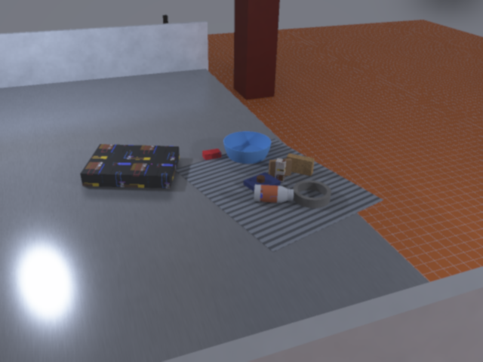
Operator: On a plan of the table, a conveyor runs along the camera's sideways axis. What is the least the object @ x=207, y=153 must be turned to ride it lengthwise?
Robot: 21°
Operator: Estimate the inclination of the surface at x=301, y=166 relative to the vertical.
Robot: 0°
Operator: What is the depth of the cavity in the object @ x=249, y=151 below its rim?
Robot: 4.1 cm
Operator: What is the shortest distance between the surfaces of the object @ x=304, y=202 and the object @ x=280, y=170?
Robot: 5.3 cm
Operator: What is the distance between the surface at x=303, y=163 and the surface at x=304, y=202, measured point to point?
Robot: 16.5 cm
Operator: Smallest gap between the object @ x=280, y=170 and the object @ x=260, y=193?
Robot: 7.7 cm
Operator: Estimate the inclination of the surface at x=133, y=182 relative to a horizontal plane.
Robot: 90°
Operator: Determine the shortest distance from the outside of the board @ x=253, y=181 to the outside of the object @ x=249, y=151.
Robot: 7.1 cm
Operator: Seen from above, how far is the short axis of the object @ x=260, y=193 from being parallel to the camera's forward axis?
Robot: 5°
